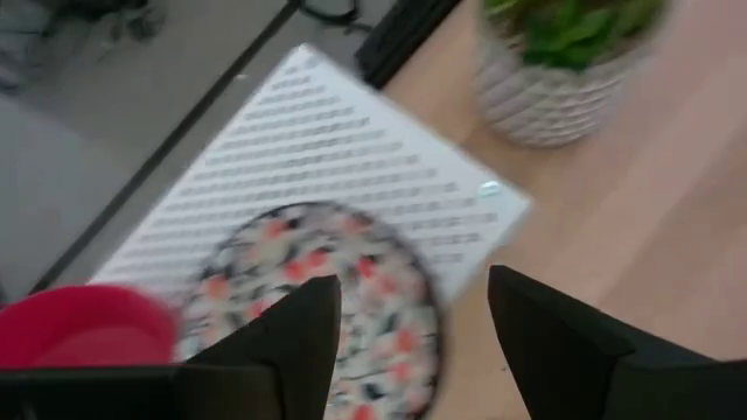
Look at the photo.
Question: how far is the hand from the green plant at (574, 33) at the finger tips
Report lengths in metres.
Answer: 0.228 m

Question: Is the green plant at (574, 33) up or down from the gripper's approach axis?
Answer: up

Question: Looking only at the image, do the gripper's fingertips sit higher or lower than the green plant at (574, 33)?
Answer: lower

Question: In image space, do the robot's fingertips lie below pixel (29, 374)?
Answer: no

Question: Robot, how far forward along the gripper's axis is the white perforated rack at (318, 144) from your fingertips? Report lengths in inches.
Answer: 7.1 in

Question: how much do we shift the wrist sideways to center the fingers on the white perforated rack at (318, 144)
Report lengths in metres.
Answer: left: 0.053 m

